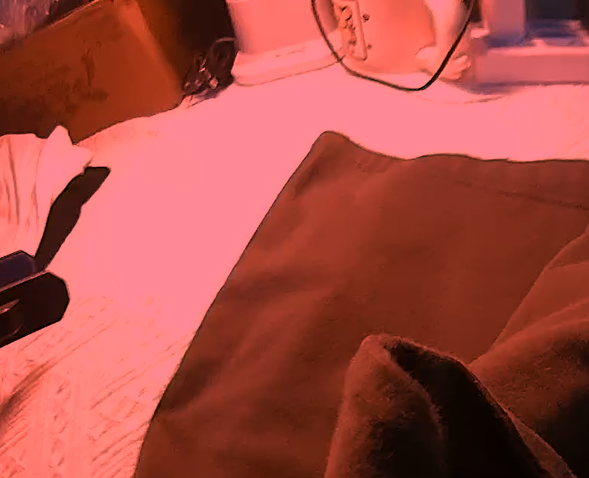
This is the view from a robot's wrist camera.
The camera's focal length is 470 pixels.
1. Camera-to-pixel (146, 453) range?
17.6 cm
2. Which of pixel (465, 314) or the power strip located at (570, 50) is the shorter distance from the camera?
Pixel (465, 314)
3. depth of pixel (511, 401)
9.4 cm
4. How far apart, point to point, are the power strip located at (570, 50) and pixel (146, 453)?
34.7 cm
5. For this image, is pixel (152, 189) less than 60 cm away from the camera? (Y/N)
Y
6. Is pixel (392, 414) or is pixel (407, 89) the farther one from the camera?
Pixel (407, 89)
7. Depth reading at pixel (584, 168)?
20.5 cm
